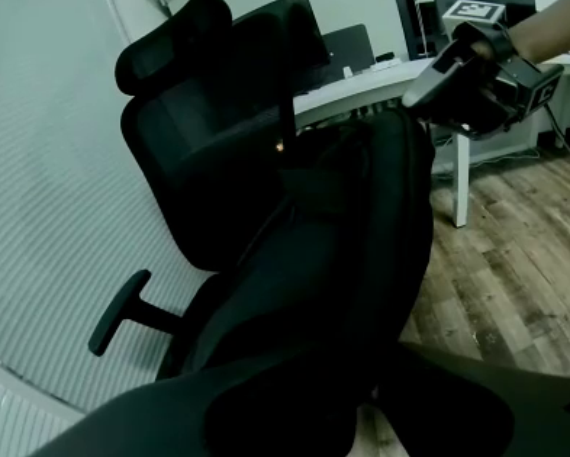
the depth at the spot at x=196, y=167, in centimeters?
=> 56.6
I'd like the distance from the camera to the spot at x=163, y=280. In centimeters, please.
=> 67.2
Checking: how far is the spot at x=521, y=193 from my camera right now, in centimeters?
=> 82.8
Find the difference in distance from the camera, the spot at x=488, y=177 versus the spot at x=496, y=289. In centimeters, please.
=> 45.6
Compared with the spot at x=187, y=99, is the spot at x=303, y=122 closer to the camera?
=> No
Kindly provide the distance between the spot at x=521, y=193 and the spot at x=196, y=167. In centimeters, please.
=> 164.2
